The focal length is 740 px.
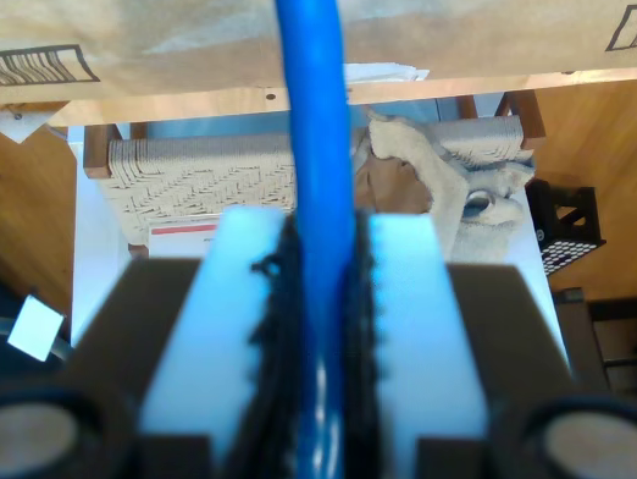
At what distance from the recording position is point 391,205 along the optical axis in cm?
150.2

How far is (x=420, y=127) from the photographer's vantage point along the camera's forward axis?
1.345 meters

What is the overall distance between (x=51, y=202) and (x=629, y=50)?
84.91 inches

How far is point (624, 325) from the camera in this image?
3301mm

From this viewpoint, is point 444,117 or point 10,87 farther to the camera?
point 444,117

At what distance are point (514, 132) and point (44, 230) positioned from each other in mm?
1646

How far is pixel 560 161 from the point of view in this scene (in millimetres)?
2245

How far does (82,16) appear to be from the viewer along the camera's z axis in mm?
335

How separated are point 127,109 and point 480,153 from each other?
99.4 centimetres

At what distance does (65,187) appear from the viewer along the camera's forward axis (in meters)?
2.247

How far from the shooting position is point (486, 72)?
400mm

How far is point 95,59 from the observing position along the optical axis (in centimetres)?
36.4

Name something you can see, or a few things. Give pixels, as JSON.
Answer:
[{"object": "cable", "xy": [314, 87]}]

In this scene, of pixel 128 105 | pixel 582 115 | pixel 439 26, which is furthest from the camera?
pixel 582 115

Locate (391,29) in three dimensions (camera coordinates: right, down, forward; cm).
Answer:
(3.5, -10.2, 36.1)

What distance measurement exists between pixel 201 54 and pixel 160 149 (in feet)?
3.379

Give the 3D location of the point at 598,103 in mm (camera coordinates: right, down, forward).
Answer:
(758, -369, 1995)

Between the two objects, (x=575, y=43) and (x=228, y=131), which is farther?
(x=228, y=131)
